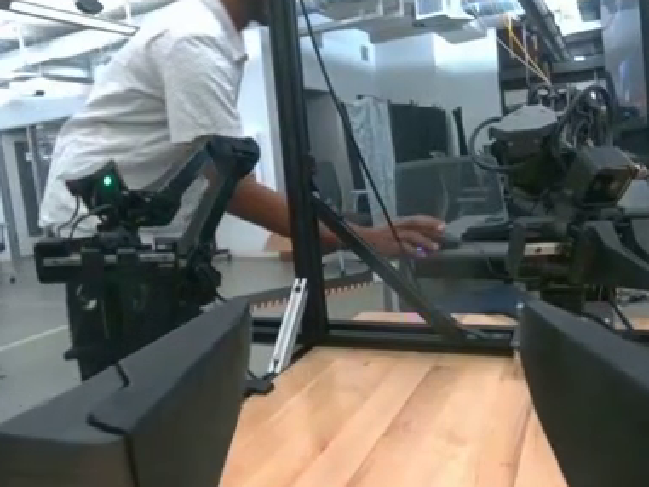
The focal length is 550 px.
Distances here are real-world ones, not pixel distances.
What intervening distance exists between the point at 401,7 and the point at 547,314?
479.2cm

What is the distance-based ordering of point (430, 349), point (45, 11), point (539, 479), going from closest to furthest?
point (539, 479) → point (430, 349) → point (45, 11)

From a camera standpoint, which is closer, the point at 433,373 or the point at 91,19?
the point at 433,373

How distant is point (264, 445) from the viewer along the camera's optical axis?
0.579m

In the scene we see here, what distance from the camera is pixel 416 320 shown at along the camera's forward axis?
36.01 inches

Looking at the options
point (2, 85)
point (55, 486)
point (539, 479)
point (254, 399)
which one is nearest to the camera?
point (55, 486)

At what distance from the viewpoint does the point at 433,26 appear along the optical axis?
4.505 meters

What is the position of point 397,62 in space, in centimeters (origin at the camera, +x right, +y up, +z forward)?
(63.9, 157.7, 476.9)

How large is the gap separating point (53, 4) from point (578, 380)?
4913mm

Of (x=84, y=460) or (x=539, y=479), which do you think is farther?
(x=539, y=479)

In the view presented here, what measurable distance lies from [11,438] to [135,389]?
2.7 centimetres

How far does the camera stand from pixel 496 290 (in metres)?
1.092

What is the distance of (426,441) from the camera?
1.802ft

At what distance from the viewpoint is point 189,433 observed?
77 mm

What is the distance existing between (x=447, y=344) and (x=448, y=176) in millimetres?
1761

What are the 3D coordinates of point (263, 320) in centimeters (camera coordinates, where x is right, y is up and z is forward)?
(-10.1, -12.8, 93.2)

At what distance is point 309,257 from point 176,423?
0.776 metres

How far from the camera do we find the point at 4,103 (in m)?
4.805

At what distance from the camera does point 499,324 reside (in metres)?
0.828

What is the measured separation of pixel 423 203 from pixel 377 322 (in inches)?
62.94

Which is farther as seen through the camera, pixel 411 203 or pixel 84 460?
pixel 411 203

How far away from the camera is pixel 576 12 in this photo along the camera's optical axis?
3639 millimetres

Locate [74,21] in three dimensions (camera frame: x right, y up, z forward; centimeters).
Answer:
(-194.3, 173.0, 431.9)
